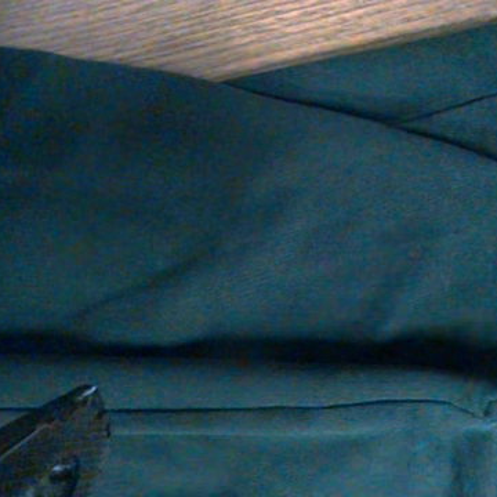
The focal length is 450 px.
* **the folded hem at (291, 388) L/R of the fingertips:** Left.
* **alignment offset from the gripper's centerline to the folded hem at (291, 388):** Left: 1.1cm; down: 7.4cm.
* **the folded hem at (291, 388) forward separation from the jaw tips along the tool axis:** 8.9cm.
